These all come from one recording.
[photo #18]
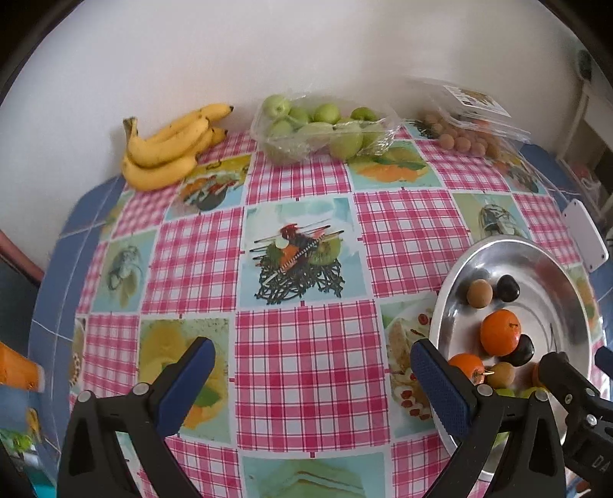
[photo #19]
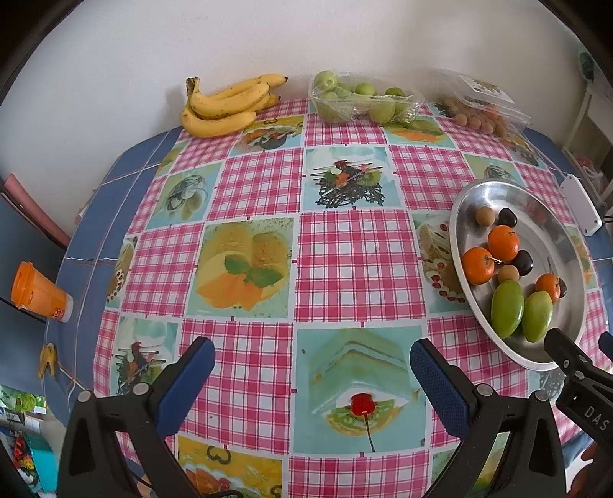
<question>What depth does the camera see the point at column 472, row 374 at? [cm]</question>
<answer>around 16.6 centimetres</answer>
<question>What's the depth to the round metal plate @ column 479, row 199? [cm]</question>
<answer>around 22.6 centimetres</answer>
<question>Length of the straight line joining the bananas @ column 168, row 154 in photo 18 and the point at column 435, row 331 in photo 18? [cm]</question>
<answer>around 39.7 centimetres</answer>
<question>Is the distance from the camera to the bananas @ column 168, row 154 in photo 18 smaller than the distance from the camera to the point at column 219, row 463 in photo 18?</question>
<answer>no</answer>
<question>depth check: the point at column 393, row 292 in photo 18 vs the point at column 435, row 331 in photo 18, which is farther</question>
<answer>the point at column 393, row 292 in photo 18</answer>
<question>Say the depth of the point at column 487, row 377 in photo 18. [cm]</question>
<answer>around 14.1 centimetres</answer>
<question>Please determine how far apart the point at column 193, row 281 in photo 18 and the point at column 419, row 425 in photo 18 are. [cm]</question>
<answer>around 25.3 centimetres</answer>
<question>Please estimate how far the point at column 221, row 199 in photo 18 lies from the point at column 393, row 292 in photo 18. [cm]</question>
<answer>around 22.9 centimetres</answer>
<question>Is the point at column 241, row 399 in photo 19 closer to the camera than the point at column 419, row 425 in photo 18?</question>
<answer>no</answer>
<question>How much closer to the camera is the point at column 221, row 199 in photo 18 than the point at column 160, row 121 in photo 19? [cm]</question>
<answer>15.1 centimetres</answer>
